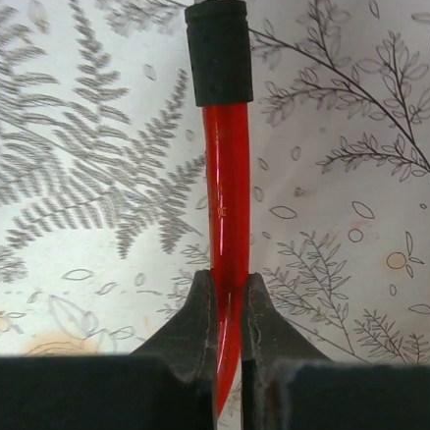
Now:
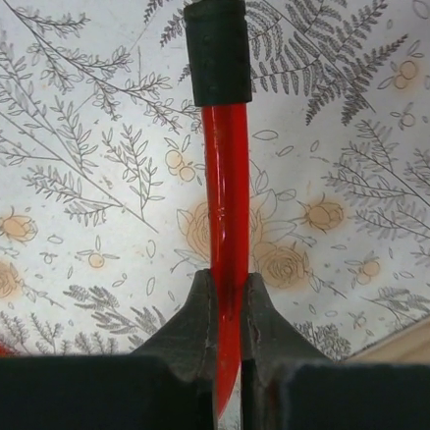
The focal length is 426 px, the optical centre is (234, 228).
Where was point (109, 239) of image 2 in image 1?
out of view
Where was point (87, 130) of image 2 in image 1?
out of view
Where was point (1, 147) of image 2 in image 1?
out of view
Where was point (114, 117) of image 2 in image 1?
out of view
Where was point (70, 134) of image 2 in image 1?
out of view
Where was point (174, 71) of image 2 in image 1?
out of view
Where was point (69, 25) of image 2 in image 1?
out of view
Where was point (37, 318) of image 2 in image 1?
out of view
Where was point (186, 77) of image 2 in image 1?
out of view
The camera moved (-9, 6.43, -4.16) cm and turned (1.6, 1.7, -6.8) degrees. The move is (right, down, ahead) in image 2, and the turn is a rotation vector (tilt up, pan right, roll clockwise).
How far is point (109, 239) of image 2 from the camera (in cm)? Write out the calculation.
Same point in image 1: out of view, so can't triangulate
Estimated depth ≈ 24.2 cm
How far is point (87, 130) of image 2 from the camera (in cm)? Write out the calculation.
Same point in image 1: out of view, so can't triangulate
Estimated depth ≈ 21.8 cm
